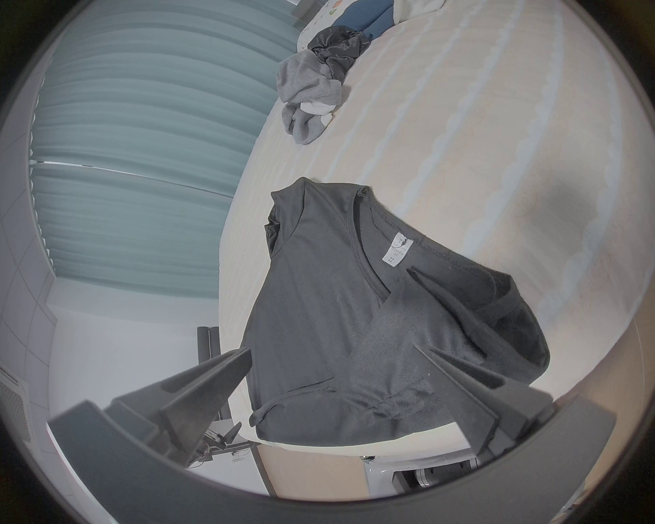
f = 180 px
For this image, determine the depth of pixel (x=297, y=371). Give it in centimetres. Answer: approximately 27.3 cm
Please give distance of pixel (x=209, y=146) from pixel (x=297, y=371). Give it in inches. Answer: approximately 67.8 in
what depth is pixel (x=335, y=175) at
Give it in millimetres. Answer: approximately 259 mm
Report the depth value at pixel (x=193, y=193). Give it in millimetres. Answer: approximately 1362 mm
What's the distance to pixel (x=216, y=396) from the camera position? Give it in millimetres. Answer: approximately 56 mm
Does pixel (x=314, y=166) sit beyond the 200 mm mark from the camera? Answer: yes
